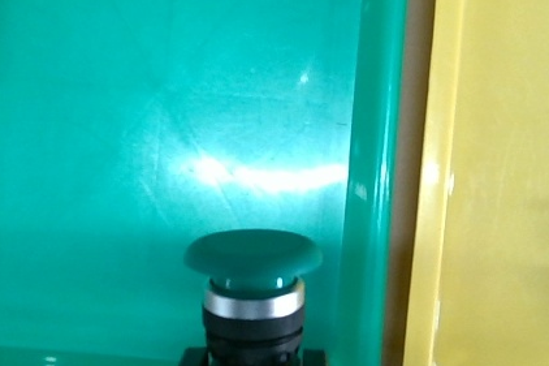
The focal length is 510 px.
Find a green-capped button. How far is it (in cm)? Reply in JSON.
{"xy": [249, 263], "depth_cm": 13.2}
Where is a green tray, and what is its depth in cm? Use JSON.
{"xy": [152, 65], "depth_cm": 28.0}
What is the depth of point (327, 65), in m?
0.281
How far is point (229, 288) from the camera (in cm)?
13.2
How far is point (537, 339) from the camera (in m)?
0.280
